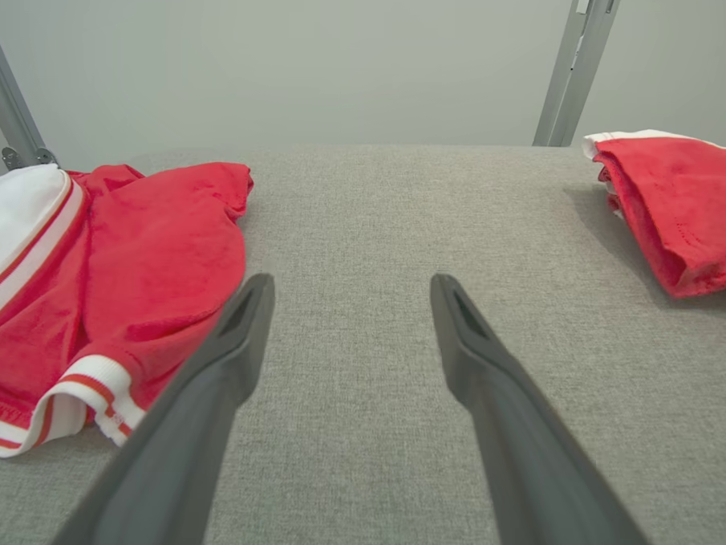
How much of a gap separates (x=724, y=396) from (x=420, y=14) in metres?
0.642

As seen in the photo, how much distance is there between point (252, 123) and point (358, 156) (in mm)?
406

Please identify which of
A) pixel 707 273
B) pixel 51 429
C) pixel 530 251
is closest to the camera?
pixel 51 429

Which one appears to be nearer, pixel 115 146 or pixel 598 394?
pixel 598 394

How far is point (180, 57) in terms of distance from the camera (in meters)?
0.640

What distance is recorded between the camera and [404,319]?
0.742 ft

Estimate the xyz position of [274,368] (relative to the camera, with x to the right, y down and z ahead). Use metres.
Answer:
(-0.046, 0.050, 0.201)

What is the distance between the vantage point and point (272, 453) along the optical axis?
17.2 centimetres

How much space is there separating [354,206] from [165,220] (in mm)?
140

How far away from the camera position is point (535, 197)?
0.331m

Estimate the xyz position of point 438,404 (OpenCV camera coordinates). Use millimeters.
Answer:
(36, 63, 190)

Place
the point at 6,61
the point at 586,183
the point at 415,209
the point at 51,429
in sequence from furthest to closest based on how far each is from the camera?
the point at 6,61, the point at 586,183, the point at 415,209, the point at 51,429

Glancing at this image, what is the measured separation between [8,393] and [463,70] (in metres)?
0.730

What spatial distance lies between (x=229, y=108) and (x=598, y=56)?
646 millimetres

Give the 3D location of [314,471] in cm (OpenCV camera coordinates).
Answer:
(-2.1, 8.6, 16.8)

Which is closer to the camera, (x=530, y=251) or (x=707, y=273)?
(x=707, y=273)

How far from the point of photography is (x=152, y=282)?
21.7 centimetres

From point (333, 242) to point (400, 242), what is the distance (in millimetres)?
47

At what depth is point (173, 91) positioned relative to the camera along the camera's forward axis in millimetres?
674

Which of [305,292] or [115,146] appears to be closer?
[305,292]

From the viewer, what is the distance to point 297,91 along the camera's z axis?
0.687 metres

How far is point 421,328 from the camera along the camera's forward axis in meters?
0.221

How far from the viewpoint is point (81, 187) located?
0.852 feet
